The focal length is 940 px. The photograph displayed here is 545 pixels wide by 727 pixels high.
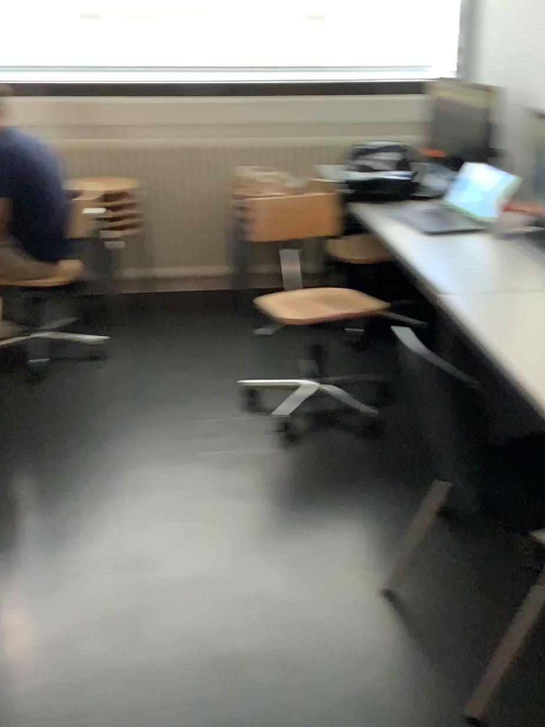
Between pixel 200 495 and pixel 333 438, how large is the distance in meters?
0.62

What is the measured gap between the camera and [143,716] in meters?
2.19

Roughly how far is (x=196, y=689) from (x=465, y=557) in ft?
3.02

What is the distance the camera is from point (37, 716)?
7.22ft

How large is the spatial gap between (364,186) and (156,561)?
2.23m

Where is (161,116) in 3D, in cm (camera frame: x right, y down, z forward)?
(-57, -127, 480)

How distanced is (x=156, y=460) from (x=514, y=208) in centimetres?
169

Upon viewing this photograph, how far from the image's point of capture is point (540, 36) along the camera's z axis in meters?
4.17

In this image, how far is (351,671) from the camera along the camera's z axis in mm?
2322

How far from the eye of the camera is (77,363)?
410 centimetres

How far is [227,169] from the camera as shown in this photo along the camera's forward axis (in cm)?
495

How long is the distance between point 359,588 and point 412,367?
1.57 meters

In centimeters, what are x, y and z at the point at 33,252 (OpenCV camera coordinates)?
(-102, -47, 403)

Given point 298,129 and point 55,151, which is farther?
point 298,129

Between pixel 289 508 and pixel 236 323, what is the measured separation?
1.80 m

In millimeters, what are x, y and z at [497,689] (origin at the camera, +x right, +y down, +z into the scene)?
(533, 774, 2238)

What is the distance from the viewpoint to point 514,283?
9.56 feet

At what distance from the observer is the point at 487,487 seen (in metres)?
2.94

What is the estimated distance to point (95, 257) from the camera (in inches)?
177
